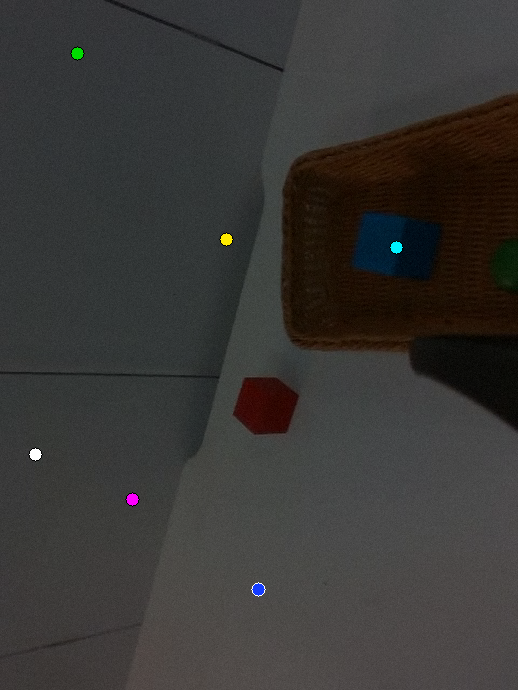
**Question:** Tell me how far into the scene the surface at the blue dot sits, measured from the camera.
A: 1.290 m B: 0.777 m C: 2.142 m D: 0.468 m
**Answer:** B: 0.777 m

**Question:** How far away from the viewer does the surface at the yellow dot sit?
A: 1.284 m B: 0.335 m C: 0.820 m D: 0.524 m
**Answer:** C: 0.820 m

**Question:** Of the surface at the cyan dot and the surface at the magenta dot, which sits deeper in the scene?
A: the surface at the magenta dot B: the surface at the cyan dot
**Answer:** A: the surface at the magenta dot

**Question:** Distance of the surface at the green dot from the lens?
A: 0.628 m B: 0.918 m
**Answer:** A: 0.628 m

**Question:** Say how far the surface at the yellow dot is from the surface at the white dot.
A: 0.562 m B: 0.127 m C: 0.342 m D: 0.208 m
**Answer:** C: 0.342 m

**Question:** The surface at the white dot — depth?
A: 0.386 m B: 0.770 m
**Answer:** B: 0.770 m

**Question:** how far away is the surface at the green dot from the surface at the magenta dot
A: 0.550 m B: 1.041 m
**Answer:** A: 0.550 m

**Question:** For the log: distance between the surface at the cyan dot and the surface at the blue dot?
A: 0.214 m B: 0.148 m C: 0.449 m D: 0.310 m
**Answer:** C: 0.449 m

